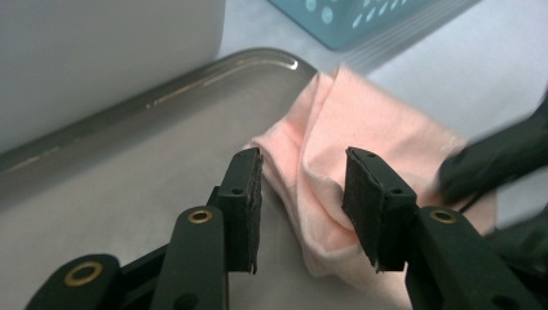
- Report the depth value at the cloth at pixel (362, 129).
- About 11.4 centimetres from the camera.
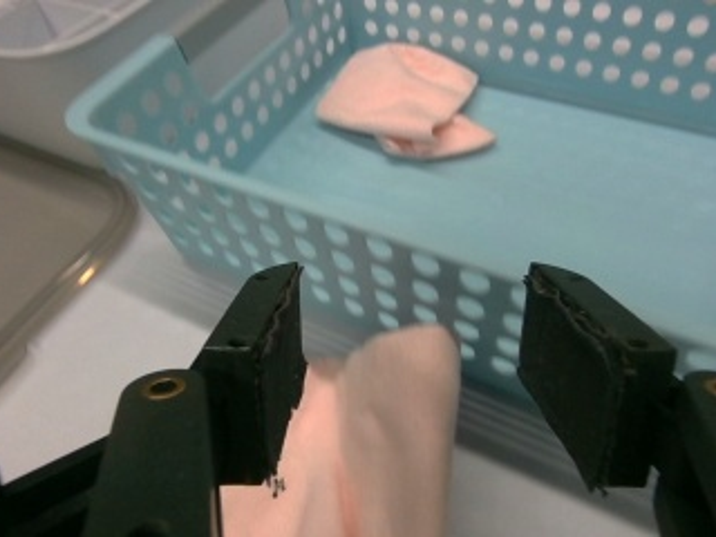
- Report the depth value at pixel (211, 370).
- About 7.1 centimetres from the camera.
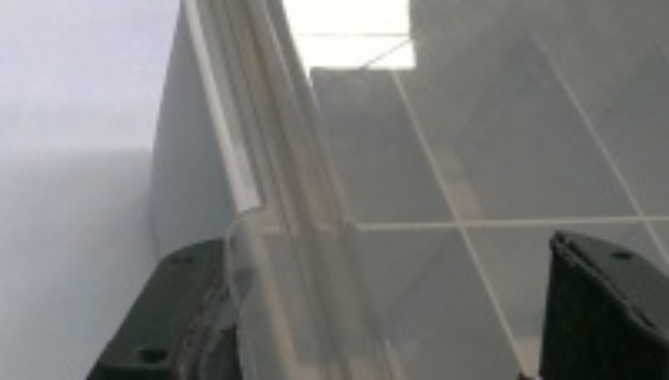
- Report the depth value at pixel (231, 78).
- About 11.5 centimetres from the camera.
